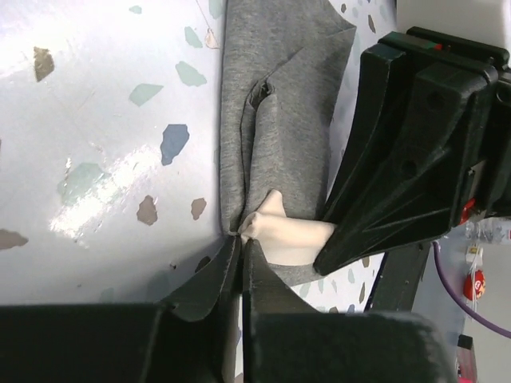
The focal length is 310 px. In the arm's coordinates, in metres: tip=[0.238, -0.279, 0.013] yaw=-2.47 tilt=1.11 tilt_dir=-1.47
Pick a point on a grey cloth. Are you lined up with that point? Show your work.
Grey cloth: pixel (288, 47)
Spot straight below the gripper: (232, 243)
Gap right in the picture ≈ 0.038 m
Gap up in the picture ≈ 0.109 m
Picture right, in the arm's axes = (cos(yaw), sin(yaw)) = (cos(-2.47), sin(-2.47)) = (-0.783, -0.622)
Picture up, in the arm's axes = (-sin(yaw), cos(yaw)) = (0.622, -0.783)
Move = gap right · picture right + gap up · picture up = 0.038 · (-0.783, -0.622) + 0.109 · (0.622, -0.783) = (0.038, -0.109) m
New position = tip + move = (0.238, -0.279) + (0.038, -0.109) = (0.276, -0.388) m
Distance to move = √(0.038² + (-0.109)²) = 0.115 m
Lined up (within 0.02 m)? 0.115 ≥ 0.02, so no
